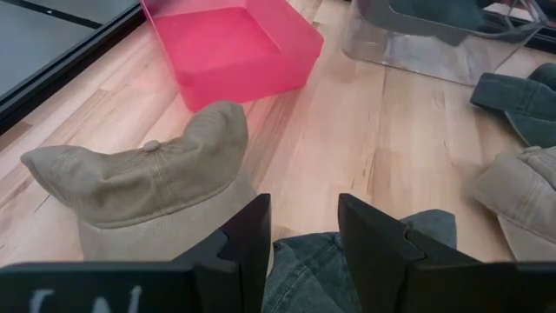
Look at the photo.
Query: What depth does the camera see the tan cap @ (148, 188) at? Answer in meters.
Result: Looking through the camera, the tan cap @ (148, 188) is about 0.199 meters away.
Query: Work out whether the spot at (78, 170) or the pink bin @ (230, 48) is the more distant one.
Result: Between the spot at (78, 170) and the pink bin @ (230, 48), the object deeper in the scene is the pink bin @ (230, 48).
Query: Need depth of the spot at (151, 231) from the camera. Answer in meters.
Result: From the viewpoint of this photo, the spot at (151, 231) is 0.198 meters away.
Query: In terms of distance from the camera, does the spot at (251, 153) exceed the spot at (93, 202)? (yes/no)
Result: Yes
Query: The spot at (260, 299) and the tan cap @ (148, 188): distance? Answer in meters.
Result: The tan cap @ (148, 188) lies at a distance from the spot at (260, 299) of about 0.147 meters.
Query: The spot at (197, 249) is how far from the camera? Answer in meters.
Result: From the look of it, the spot at (197, 249) is 0.065 meters from the camera.
Query: What's the distance to the spot at (290, 259) from the camera position? Answer in meters.
Result: The z-distance from the camera to the spot at (290, 259) is 0.226 meters.
Query: What's the z-distance of the spot at (260, 299) from the camera? Answer in meters.
Result: The distance from the camera to the spot at (260, 299) is 0.083 meters.
